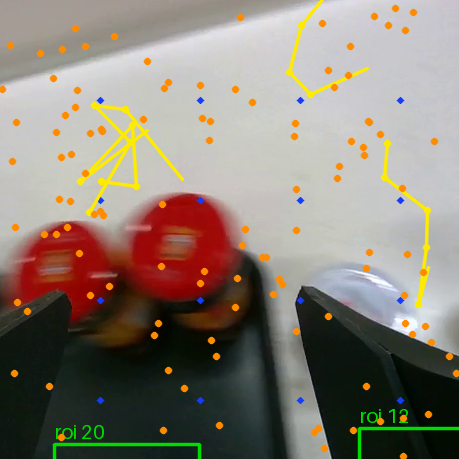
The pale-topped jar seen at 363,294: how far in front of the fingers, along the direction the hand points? 45 millimeters
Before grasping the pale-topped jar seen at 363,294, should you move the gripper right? yes
